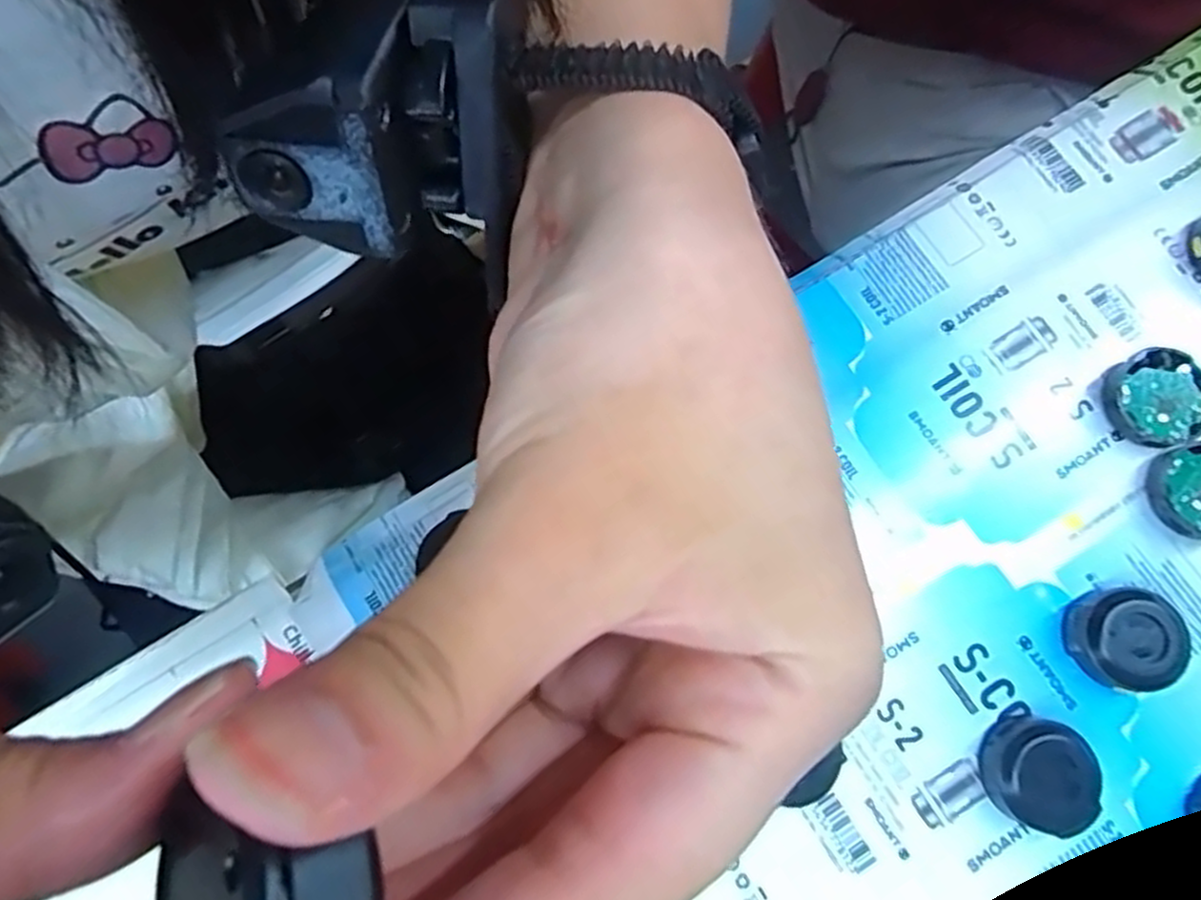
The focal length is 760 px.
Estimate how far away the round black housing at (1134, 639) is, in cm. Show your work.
Opposite edges: (1062, 639), (1190, 639)
Physical span ~ 3.8 cm
Apparent span = 1190 - 1062 = 128 px
Distance = focal length * physical span / apparent span = 760 * 3.8 / 128 = 22.6 cm
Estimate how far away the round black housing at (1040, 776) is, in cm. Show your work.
Opposite edges: (979, 778), (1102, 778)
Physical span ~ 3.5 cm
Apparent span = 1102 - 979 = 123 px
Distance = focal length * physical span / apparent span = 760 * 3.5 / 123 = 21.6 cm
